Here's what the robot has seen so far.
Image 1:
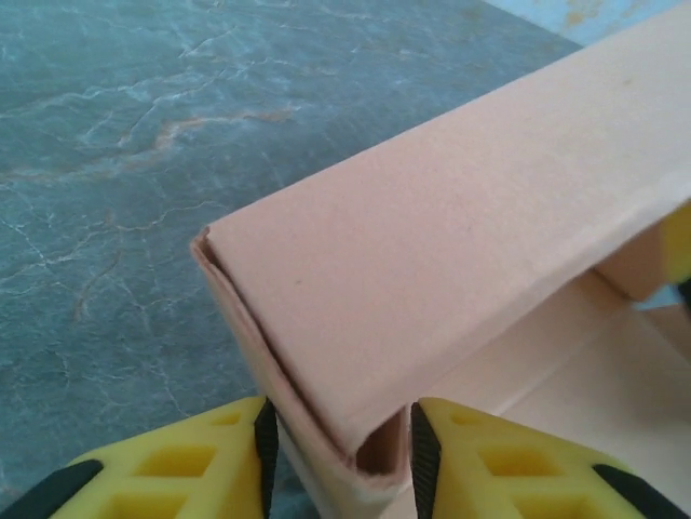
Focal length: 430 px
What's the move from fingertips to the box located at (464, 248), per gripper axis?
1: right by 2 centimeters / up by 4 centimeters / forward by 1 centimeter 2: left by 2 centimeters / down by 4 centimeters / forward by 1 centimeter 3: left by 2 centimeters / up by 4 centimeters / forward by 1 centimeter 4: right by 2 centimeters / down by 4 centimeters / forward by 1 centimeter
1
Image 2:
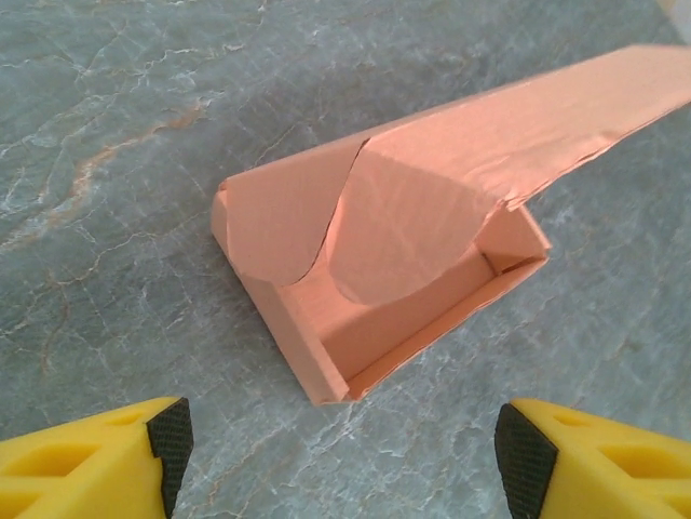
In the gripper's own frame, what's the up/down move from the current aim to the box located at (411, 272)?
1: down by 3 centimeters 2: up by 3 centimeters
2
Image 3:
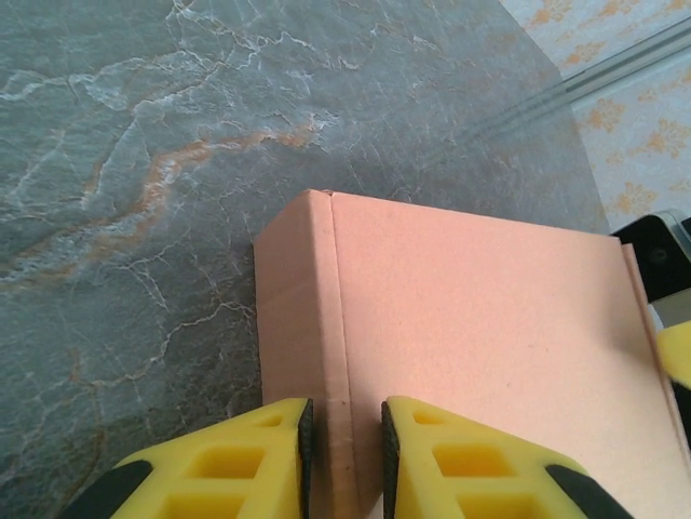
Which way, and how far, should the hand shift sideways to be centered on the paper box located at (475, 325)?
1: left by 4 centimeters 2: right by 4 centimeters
2
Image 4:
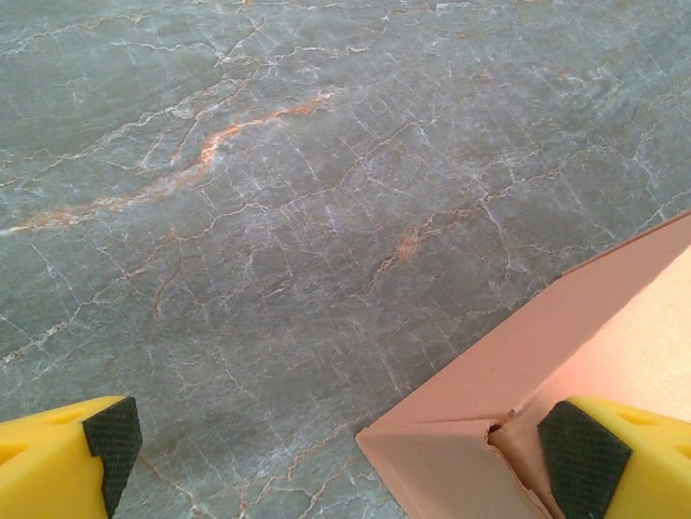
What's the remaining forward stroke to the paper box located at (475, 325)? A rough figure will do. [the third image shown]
3 centimeters
